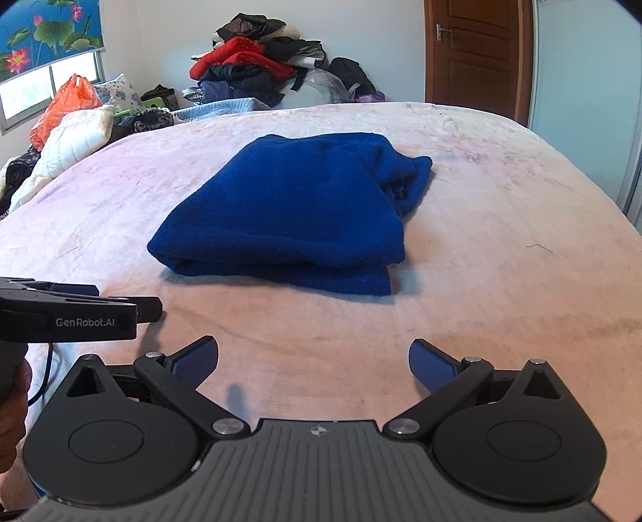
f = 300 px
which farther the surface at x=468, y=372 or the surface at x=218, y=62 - The surface at x=218, y=62
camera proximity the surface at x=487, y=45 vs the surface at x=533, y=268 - The surface at x=533, y=268
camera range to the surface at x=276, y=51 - 1.59 m
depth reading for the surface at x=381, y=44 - 1.81 m
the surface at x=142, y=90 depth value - 2.24 m
